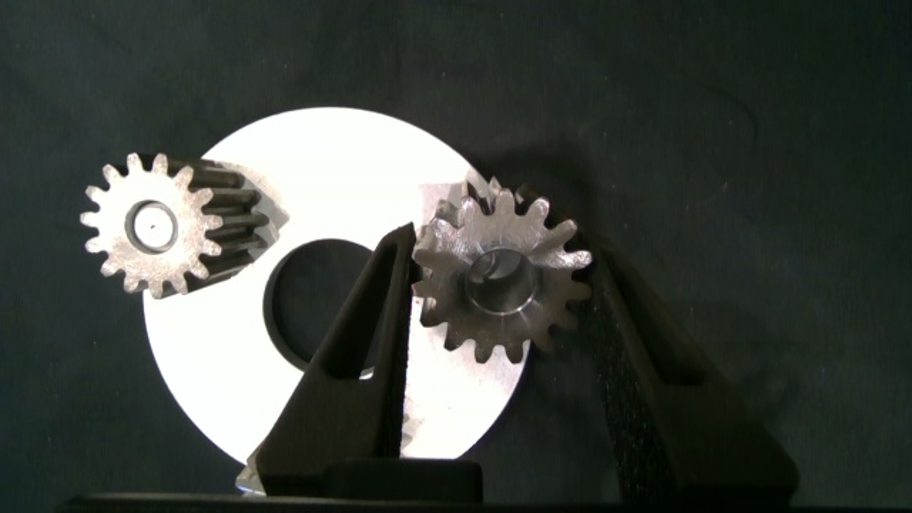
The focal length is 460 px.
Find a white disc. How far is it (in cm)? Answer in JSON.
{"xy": [352, 171], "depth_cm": 14.6}
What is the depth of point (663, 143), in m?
0.151
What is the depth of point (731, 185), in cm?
15.5
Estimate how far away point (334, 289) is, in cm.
16.5
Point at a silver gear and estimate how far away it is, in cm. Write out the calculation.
Position in the image: (499, 287)
Endpoints: (419, 240), (566, 303)
Size in the image = sqrt((566 - 419)**2 + (303 - 240)**2) = 160 px
Actual size ~ 3.7 cm
Depth = focal length * actual size / size in the image = 460 * 3.7 / 160 = 10.6 cm
